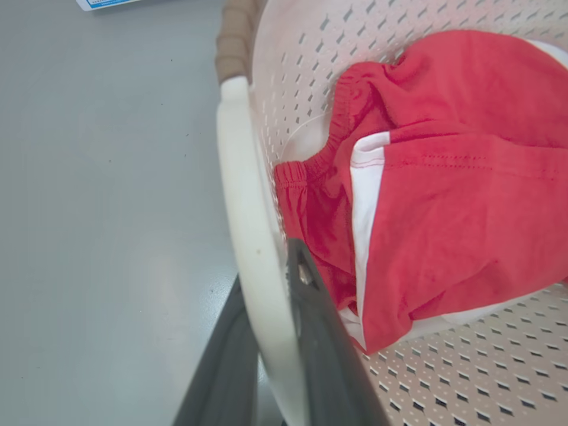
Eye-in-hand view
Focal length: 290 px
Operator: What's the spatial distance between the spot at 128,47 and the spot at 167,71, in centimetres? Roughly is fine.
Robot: 7 cm.
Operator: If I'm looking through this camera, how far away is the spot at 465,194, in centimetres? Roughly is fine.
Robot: 16 cm.
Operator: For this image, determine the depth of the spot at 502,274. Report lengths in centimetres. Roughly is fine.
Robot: 17 cm.
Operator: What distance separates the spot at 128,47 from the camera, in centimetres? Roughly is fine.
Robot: 40 cm.
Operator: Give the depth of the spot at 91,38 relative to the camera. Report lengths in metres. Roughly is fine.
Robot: 0.40 m.
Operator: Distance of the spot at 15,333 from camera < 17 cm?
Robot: No.
